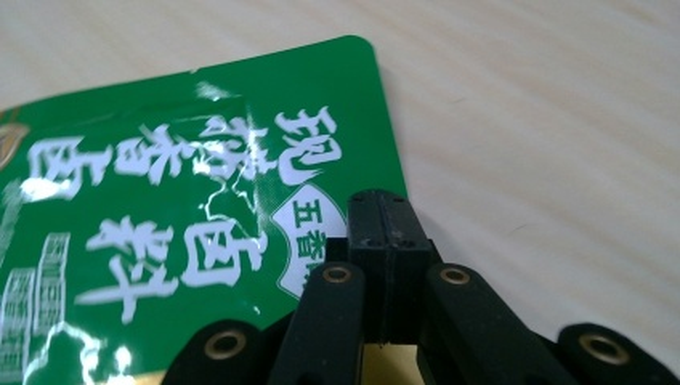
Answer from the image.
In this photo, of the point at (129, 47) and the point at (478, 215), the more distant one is the point at (129, 47).
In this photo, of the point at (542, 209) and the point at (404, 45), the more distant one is the point at (404, 45).
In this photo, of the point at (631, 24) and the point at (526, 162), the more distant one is the point at (631, 24).
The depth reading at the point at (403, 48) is 0.150 m.
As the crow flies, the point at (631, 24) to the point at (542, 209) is 0.104 m.
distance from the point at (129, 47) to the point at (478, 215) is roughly 0.161 m
